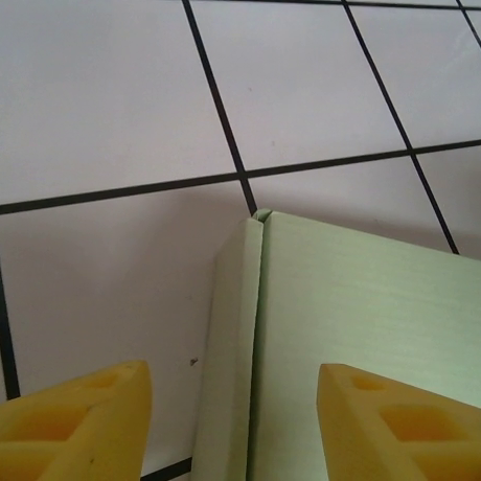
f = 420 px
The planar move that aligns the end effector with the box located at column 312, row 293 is 2.3 centimetres to the right and 0.1 centimetres up.
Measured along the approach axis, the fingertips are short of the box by 3.4 centimetres.
